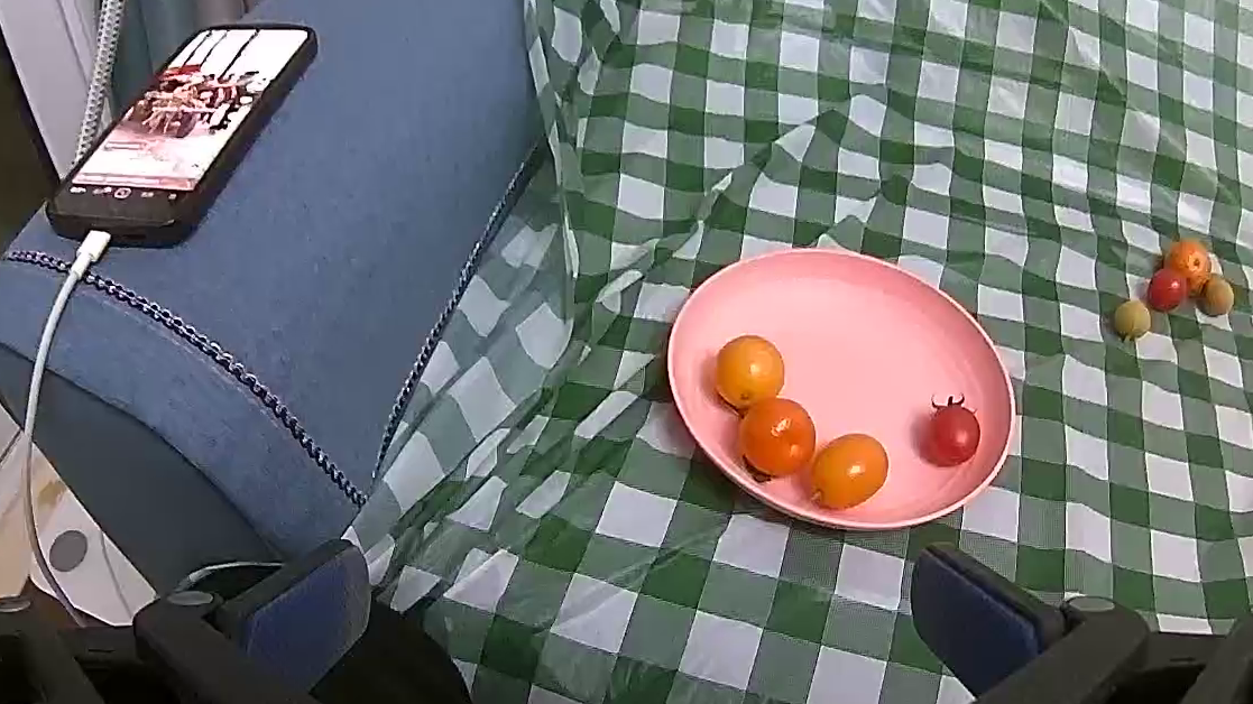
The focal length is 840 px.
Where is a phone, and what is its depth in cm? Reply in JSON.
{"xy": [147, 183], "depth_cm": 29.9}
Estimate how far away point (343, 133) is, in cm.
36.9
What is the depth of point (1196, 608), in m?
0.368
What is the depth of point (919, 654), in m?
0.365
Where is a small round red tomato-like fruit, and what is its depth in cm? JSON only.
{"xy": [1169, 289], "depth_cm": 52.2}
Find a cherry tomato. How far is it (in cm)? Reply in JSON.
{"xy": [776, 441], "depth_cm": 40.8}
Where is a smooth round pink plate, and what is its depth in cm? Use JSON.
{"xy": [869, 340], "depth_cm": 49.1}
